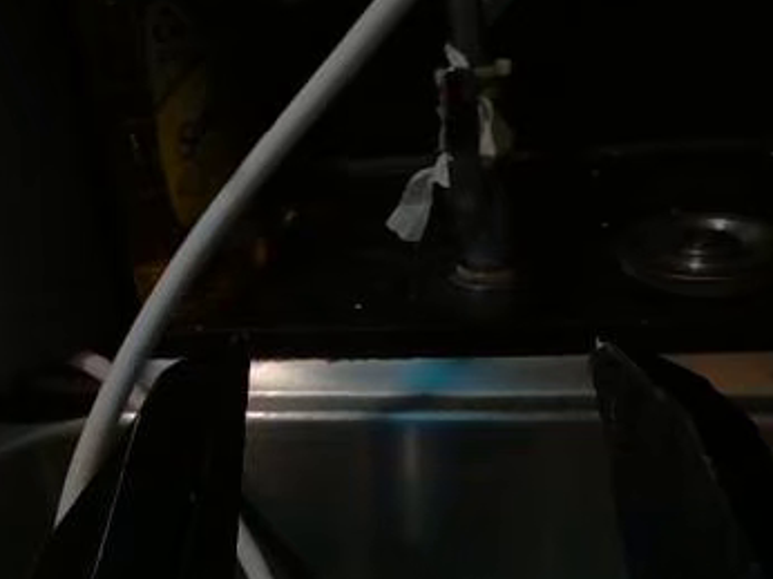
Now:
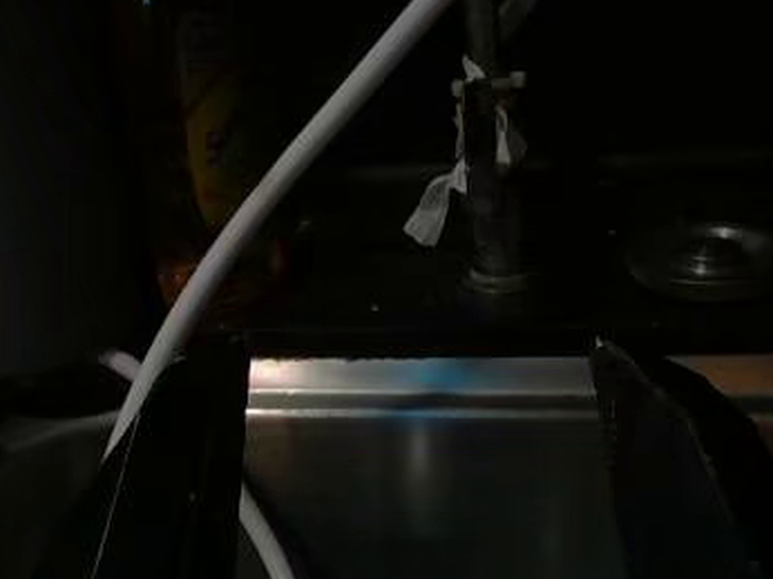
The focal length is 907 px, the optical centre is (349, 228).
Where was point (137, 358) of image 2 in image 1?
[108, 360]
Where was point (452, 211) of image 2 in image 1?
[436, 205]
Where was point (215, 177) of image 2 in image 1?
[189, 173]
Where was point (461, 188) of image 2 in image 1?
[444, 182]
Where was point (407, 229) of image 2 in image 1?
[390, 224]
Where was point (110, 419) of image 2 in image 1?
[79, 424]
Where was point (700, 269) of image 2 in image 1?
[695, 263]
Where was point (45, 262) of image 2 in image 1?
[13, 264]
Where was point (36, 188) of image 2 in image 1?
[1, 187]
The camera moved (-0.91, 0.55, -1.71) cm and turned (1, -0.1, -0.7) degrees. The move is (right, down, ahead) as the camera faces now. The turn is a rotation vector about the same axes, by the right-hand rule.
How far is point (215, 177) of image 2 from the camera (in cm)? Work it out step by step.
In image 1: (189, 173)
Lens distortion: small
With the camera's turn undone = (189, 173) rotated by (-1, 0.1, 0.7) degrees = (191, 187)
Shift in x = 191 - 215 = -24 px
Pixels from centre = 191 - 349 = -158 px
Depth = (focal length * move right - pixels from centre * move ahead) / shift = (907 * (-0.91) - (-158) * (-1.71)) / (-24) = (-825.37 - 270.18) / (-24) = -1095.55 / (-24) = 45.6 cm
